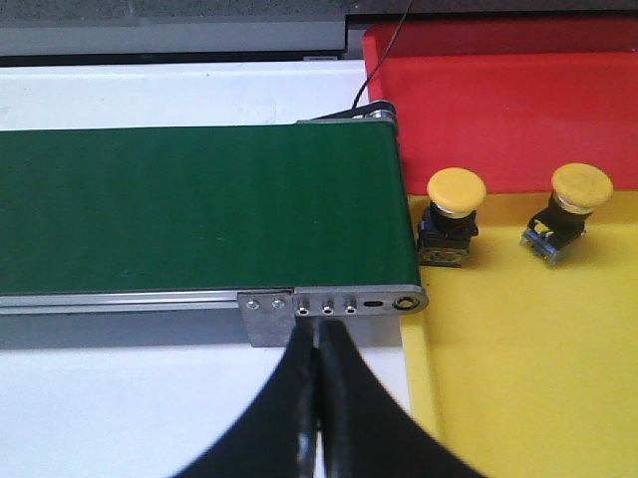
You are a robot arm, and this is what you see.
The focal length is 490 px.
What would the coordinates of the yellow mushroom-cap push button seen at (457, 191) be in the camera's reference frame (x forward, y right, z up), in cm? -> [32.5, 9.3, 2.4]
